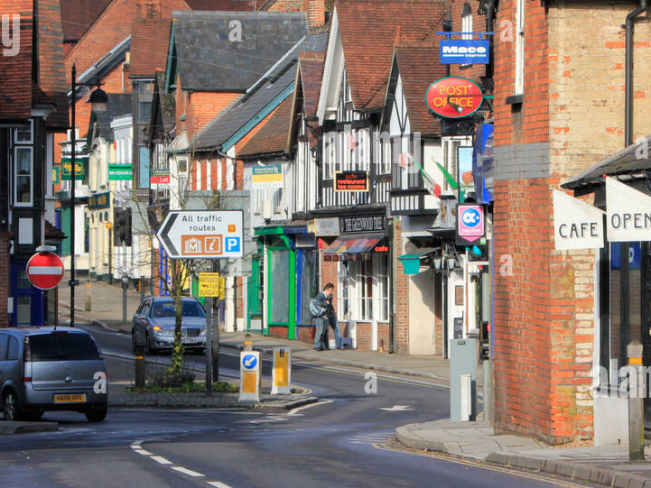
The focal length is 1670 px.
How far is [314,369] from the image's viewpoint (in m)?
46.9

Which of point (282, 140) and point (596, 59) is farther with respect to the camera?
point (282, 140)

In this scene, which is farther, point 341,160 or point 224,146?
point 224,146

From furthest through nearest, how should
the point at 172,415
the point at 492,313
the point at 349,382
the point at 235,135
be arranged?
the point at 235,135, the point at 349,382, the point at 172,415, the point at 492,313

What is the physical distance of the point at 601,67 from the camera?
2163 centimetres

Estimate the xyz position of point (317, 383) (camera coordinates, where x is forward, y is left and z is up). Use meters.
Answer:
(40.87, 0.20, -3.41)

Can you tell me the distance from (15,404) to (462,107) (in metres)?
11.7

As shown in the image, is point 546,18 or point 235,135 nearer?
point 546,18

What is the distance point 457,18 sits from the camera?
48446 mm

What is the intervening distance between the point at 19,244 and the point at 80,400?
18089mm

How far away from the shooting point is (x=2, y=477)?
17.7 meters

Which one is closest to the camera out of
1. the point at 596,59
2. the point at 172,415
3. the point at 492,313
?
the point at 596,59

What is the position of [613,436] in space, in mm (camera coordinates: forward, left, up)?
(21025, -3629, -2423)

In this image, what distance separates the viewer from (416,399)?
3521 cm

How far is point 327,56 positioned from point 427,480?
40.2m

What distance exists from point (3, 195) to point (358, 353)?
1362 cm

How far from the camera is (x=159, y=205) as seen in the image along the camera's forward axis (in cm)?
6707

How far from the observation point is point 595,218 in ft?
65.2

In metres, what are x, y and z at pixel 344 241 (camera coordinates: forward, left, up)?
(55.15, -0.63, 0.09)

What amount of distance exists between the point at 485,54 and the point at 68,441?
8933 millimetres

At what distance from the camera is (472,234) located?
101 ft

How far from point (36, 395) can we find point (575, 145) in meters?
12.2

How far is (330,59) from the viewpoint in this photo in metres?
56.5
